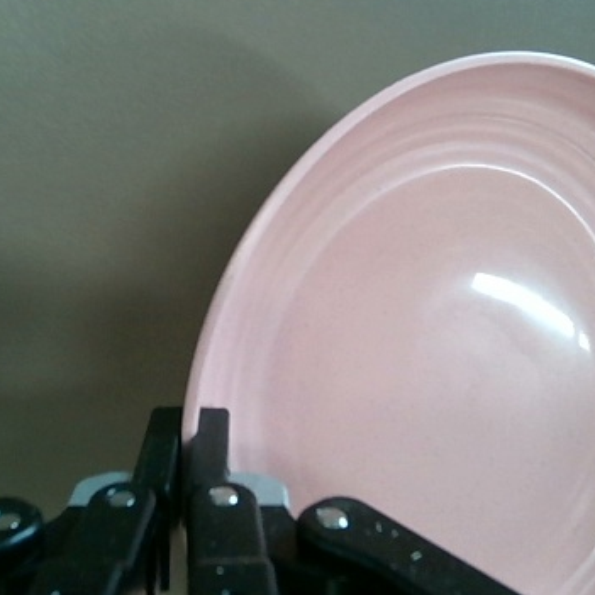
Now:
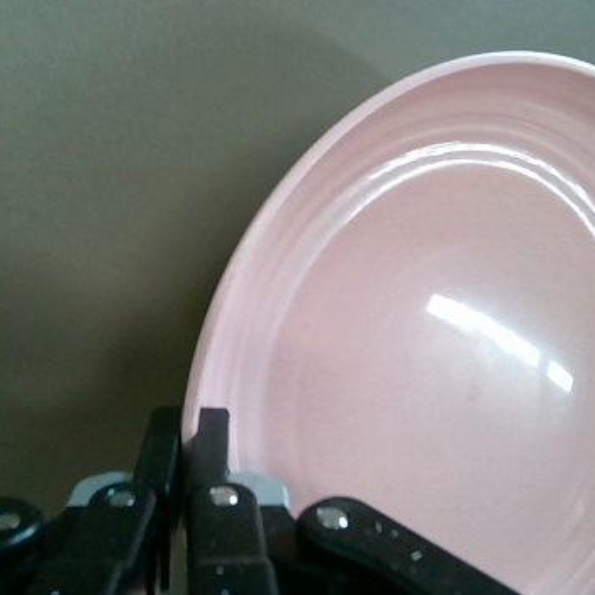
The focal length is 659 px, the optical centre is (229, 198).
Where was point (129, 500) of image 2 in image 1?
on the gripper
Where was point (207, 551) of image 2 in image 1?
on the gripper
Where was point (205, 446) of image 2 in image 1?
on the gripper
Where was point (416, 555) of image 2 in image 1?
on the gripper
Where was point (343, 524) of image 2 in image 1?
on the gripper
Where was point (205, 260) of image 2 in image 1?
hidden
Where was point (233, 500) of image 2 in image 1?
on the gripper
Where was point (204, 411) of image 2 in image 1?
on the gripper
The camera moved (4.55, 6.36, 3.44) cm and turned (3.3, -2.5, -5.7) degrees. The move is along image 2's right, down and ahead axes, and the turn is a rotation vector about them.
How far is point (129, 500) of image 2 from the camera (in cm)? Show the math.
In image 1: it moves with the camera, so can't triangulate
Estimated depth ~ 11.7 cm
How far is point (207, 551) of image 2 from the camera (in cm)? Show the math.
In image 1: it moves with the camera, so can't triangulate
Estimated depth ~ 9.5 cm
